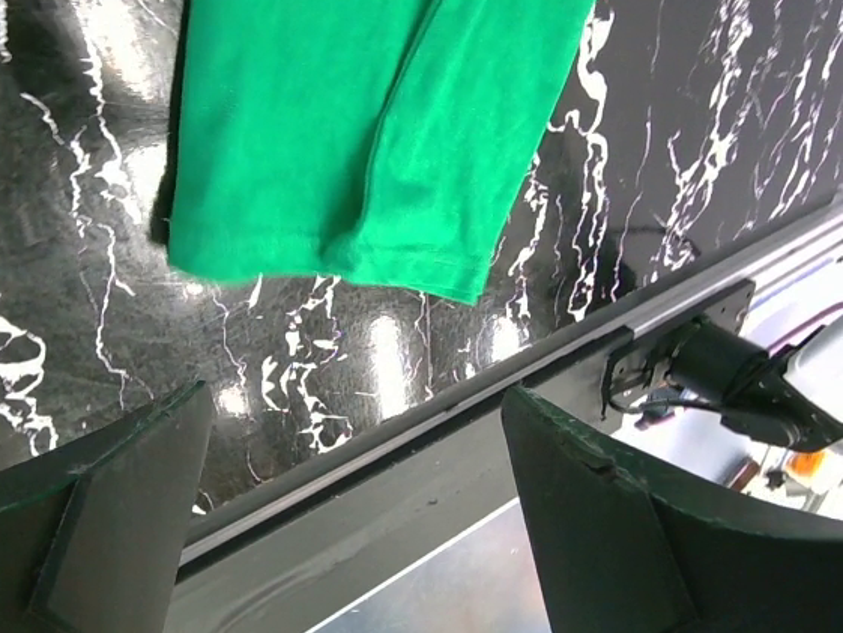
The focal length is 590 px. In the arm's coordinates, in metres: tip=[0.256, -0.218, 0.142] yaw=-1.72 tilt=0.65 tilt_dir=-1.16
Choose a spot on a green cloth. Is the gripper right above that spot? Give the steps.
Green cloth: at (370, 95)
Spot straight below the gripper: (205, 243)
Offset right in the picture ≈ 0.083 m
Offset up in the picture ≈ 0.047 m
Picture right, in the arm's axes = (cos(yaw), sin(yaw)) = (cos(-1.72), sin(-1.72)) = (-0.149, -0.989)
Picture up, in the arm's axes = (-sin(yaw), cos(yaw)) = (0.989, -0.149)
Move = offset right × picture right + offset up × picture up = 0.083 × (-0.149, -0.989) + 0.047 × (0.989, -0.149) = (0.034, -0.089) m
New position = tip + move = (0.256, -0.218) + (0.034, -0.089) = (0.290, -0.307) m
Length of the move = √(0.034² + (-0.089)²) = 0.095 m
Lined up (within 0.02 m)? 0.095 ≥ 0.02, so no
